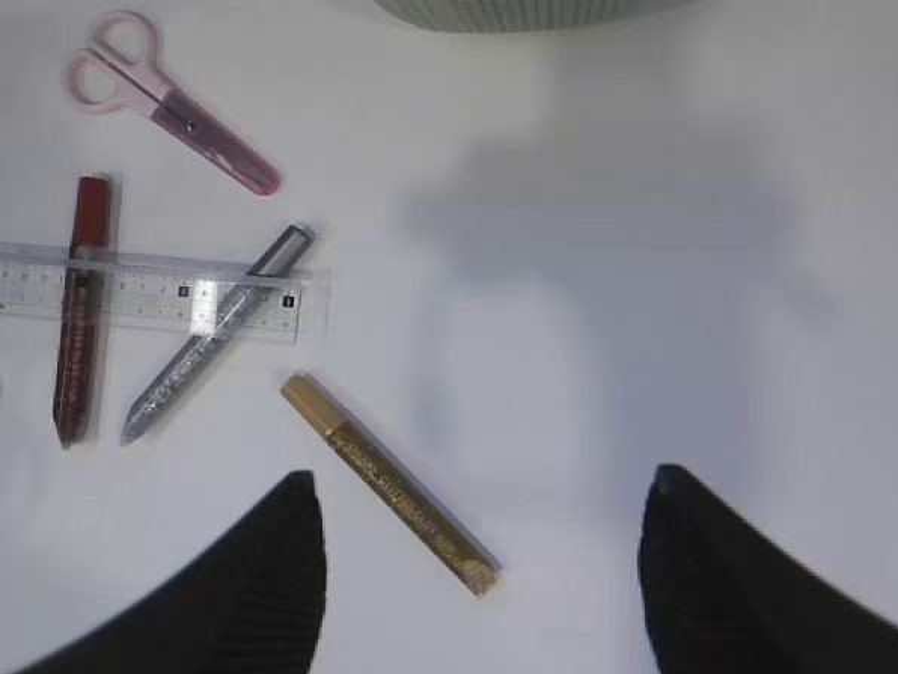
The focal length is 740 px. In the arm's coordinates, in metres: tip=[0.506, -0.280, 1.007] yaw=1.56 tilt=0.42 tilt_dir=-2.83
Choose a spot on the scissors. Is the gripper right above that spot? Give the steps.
Scissors: pixel (145, 91)
Spot straight below the gripper: (535, 374)
Offset right in the picture ≈ -0.189 m
Offset up in the picture ≈ 0.137 m
Picture right, in the arm's axes = (cos(yaw), sin(yaw)) = (cos(1.56), sin(1.56)) = (0.011, 1.000)
Picture up, in the arm's axes = (-sin(yaw), cos(yaw)) = (-1.000, 0.011)
Move = offset right × picture right + offset up × picture up = -0.189 × (0.011, 1.000) + 0.137 × (-1.000, 0.011) = (-0.139, -0.187) m
Goal = tip + move = (0.506, -0.280) + (-0.139, -0.187) = (0.367, -0.467) m
Length of the move = √((-0.139)² + (-0.187)²) = 0.233 m
Lined up (within 0.02 m)? 0.233 ≥ 0.02, so no
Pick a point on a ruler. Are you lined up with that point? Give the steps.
Ruler: pixel (152, 293)
Spot straight below the gripper: (535, 374)
Offset right in the picture ≈ -0.177 m
Offset up in the picture ≈ 0.039 m
Picture right, in the arm's axes = (cos(yaw), sin(yaw)) = (cos(1.56), sin(1.56)) = (0.011, 1.000)
Picture up, in the arm's axes = (-sin(yaw), cos(yaw)) = (-1.000, 0.011)
Move = offset right × picture right + offset up × picture up = -0.177 × (0.011, 1.000) + 0.039 × (-1.000, 0.011) = (-0.041, -0.177) m
Goal = tip + move = (0.506, -0.280) + (-0.041, -0.177) = (0.465, -0.457) m
Length of the move = √((-0.041)² + (-0.177)²) = 0.182 m
Lined up (within 0.02 m)? 0.182 ≥ 0.02, so no
